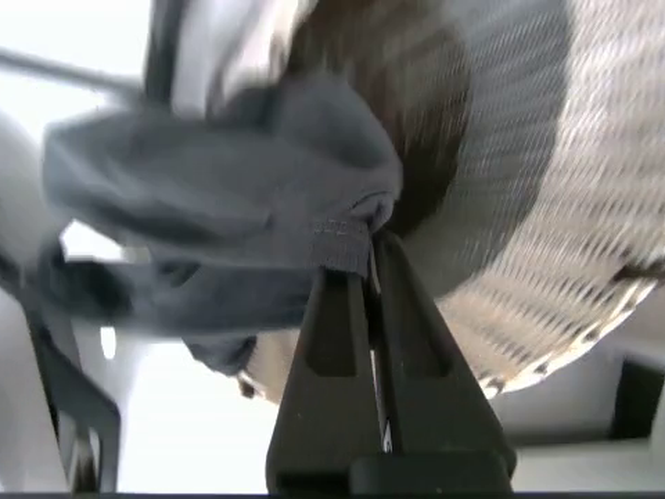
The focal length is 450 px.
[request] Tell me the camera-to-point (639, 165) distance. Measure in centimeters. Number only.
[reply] 36.9
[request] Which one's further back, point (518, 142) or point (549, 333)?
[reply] point (518, 142)
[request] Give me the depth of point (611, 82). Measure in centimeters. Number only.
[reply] 41.9
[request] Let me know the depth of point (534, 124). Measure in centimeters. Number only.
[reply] 50.0
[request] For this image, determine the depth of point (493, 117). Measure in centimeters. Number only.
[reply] 56.3
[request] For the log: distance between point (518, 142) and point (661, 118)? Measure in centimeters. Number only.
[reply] 16.0
